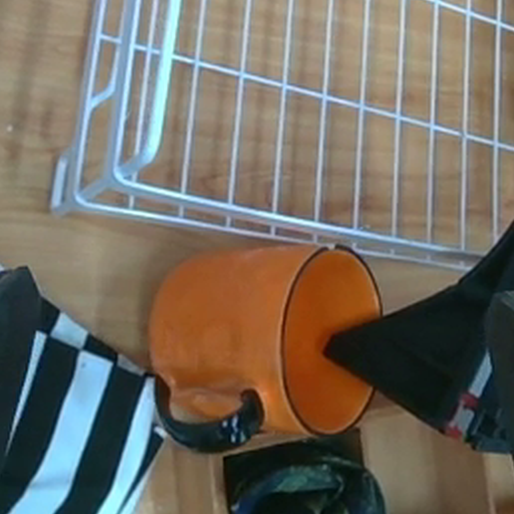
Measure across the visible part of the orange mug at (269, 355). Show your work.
Actual size ≈ 8.4 cm
Edge pixels: (254, 249), (280, 430)
Size in the image = sqrt((280 - 254)^2 + (430 - 249)^2) = 183 px
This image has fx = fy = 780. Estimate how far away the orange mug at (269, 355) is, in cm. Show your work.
Depth = focal length * actual size / size in the image = 780 * 8.4 / 183 = 35.8 cm
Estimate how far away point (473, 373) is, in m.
0.33
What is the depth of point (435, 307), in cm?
35.9
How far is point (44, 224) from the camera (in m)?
0.40
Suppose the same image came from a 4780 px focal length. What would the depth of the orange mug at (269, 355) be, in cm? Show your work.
Depth = focal length * actual size / size in the image = 4780 * 8.4 / 183 = 219.4 cm
